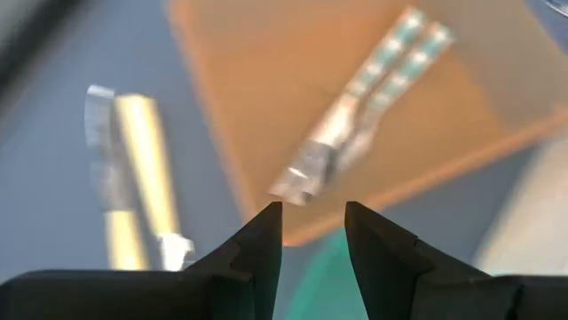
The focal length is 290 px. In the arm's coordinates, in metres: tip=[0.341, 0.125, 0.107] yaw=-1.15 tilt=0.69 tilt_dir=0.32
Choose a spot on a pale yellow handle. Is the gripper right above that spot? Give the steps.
Pale yellow handle: pixel (137, 108)
Where the gripper would land: (287, 238)
Offset right in the picture ~ -0.127 m
Offset up in the picture ~ 0.104 m
Picture right, in the arm's axes = (cos(yaw), sin(yaw)) = (cos(-1.15), sin(-1.15)) = (0.408, -0.913)
Picture up, in the arm's axes = (-sin(yaw), cos(yaw)) = (0.913, 0.408)
Move = offset right * picture right + offset up * picture up = -0.127 * (0.408, -0.913) + 0.104 * (0.913, 0.408) = (0.043, 0.158) m
Goal = tip + move = (0.341, 0.125) + (0.043, 0.158) = (0.384, 0.283) m
Length of the move = sqrt(0.043**2 + 0.158**2) = 0.164 m
Lined up (within 0.02 m)? 0.164 >= 0.02, so no
